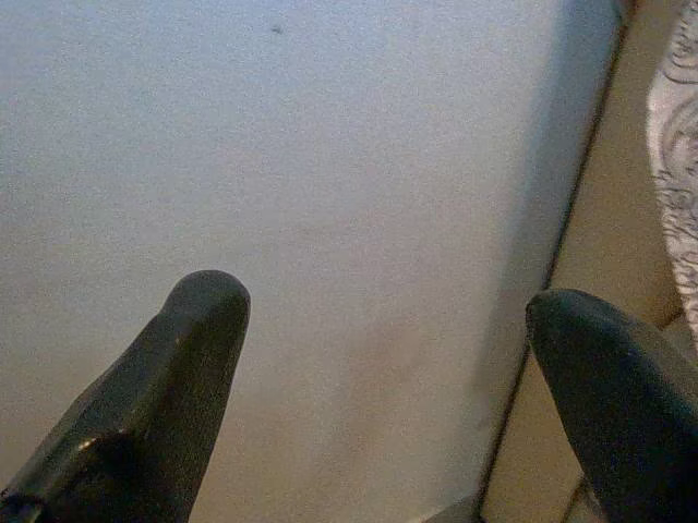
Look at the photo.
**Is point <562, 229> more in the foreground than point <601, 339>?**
Nope

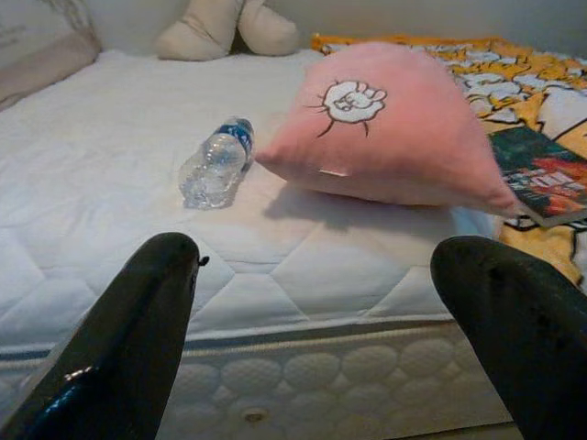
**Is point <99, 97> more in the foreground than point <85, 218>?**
Nope

